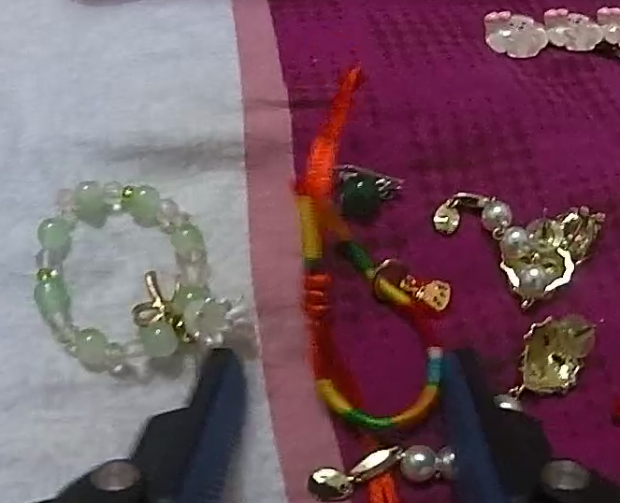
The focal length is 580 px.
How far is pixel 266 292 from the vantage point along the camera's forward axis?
127 mm

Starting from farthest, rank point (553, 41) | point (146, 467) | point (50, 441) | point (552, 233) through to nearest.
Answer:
1. point (553, 41)
2. point (552, 233)
3. point (50, 441)
4. point (146, 467)

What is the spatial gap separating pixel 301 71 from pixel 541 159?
73mm

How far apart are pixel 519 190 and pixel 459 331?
0.143 ft

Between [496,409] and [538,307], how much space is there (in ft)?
0.133

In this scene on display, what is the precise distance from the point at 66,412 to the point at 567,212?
5.03 inches

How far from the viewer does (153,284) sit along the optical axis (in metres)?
0.127

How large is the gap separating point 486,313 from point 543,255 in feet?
0.070

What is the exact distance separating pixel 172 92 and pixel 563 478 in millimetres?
138

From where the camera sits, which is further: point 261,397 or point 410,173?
point 410,173

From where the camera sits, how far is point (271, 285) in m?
0.128

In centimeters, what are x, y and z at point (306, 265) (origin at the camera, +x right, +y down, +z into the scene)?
(-0.1, 0.3, 13.0)

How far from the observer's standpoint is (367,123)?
150 millimetres

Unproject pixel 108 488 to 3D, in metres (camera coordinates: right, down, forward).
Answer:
(-0.029, 0.035, 0.076)

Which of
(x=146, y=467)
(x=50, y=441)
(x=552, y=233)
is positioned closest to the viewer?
(x=146, y=467)

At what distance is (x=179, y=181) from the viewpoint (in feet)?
0.461

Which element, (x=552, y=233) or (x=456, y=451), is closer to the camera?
(x=456, y=451)

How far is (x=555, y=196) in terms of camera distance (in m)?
0.140

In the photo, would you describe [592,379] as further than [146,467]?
Yes

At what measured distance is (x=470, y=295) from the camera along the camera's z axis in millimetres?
127

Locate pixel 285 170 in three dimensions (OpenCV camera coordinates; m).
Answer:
(-0.006, -0.020, 0.143)

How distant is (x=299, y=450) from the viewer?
110 mm

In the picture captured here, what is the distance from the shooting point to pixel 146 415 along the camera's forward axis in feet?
0.366
